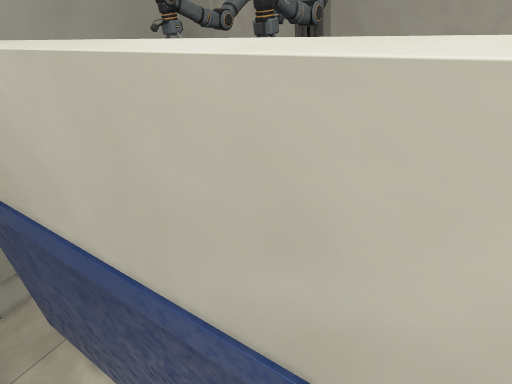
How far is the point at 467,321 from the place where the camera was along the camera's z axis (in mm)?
247

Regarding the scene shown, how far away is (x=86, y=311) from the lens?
998 millimetres

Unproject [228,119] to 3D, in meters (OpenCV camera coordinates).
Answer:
(-0.023, -0.060, 0.288)

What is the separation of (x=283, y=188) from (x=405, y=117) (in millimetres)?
115

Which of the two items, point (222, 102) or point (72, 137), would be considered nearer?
point (222, 102)

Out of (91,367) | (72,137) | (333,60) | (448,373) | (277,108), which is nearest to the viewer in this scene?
(333,60)

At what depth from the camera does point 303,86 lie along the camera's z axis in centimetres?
23.3

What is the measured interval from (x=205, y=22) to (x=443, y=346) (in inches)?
63.09

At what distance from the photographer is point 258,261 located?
1.186 feet

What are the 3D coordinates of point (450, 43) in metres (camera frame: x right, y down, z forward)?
(0.112, -0.085, 0.201)

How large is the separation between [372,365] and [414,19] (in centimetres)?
476.4

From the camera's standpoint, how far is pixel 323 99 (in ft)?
0.75

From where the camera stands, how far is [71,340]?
1.42 meters

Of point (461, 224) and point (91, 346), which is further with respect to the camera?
point (91, 346)

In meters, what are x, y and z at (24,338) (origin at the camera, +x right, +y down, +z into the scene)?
(-1.156, 0.732, 1.745)

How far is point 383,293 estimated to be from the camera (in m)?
0.28

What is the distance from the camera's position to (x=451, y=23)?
396.8 cm

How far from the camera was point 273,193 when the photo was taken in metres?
0.30

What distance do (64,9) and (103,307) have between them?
161.4 centimetres

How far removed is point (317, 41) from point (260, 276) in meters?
0.24

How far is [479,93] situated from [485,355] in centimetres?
19.1

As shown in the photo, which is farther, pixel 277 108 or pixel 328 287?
pixel 328 287

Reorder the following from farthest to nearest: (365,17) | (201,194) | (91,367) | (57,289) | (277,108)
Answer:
1. (365,17)
2. (91,367)
3. (57,289)
4. (201,194)
5. (277,108)
